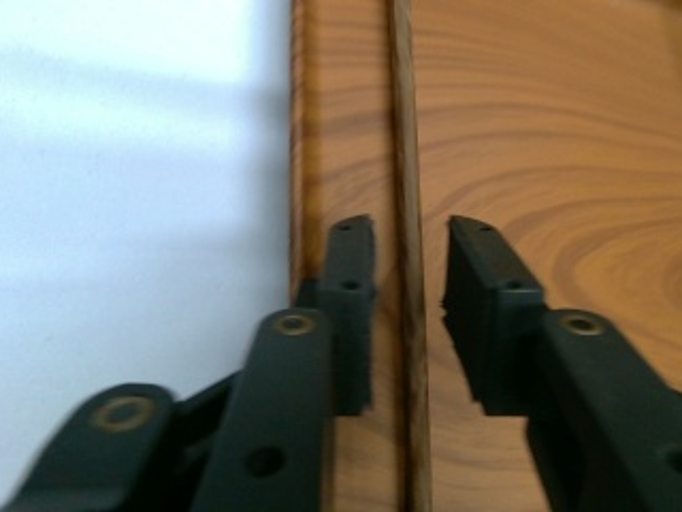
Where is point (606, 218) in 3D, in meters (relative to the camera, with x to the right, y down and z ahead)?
(0.085, -0.012, 0.141)

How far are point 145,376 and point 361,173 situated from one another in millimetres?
70

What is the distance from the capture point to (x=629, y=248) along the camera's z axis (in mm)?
140

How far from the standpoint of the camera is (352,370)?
0.079 metres

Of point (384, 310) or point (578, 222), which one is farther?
point (578, 222)

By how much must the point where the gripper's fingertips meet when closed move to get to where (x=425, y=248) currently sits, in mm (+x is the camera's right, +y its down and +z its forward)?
(2, -4, 4)

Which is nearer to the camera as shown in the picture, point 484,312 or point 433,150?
point 484,312

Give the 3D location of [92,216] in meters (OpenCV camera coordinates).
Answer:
(-0.055, -0.009, 0.108)

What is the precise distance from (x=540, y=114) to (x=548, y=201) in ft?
0.099

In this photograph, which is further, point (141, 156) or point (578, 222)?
point (578, 222)

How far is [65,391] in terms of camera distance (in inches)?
3.95

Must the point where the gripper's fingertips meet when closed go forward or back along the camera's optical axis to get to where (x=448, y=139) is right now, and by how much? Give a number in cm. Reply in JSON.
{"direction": "forward", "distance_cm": 2.3}

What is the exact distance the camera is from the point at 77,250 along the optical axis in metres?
0.106

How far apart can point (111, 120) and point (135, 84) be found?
1.1cm

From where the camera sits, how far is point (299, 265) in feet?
0.361

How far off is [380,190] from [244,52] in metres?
0.052

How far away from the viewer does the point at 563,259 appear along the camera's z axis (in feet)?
0.438

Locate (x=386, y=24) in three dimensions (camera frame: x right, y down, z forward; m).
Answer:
(0.014, -0.069, 0.136)

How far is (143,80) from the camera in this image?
0.117 meters

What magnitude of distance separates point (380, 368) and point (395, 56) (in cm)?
8.9

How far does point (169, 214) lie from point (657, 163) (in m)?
0.159

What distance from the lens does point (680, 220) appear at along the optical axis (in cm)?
14.9

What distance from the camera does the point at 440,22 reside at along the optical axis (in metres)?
0.142

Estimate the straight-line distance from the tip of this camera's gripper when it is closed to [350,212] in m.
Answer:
0.022

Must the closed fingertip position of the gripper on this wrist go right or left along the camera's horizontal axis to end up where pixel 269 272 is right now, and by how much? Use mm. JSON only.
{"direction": "left", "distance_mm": 36}

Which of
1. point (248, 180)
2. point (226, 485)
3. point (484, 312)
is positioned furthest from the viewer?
point (248, 180)

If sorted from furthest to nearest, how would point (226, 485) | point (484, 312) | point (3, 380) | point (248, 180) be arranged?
point (248, 180)
point (3, 380)
point (484, 312)
point (226, 485)
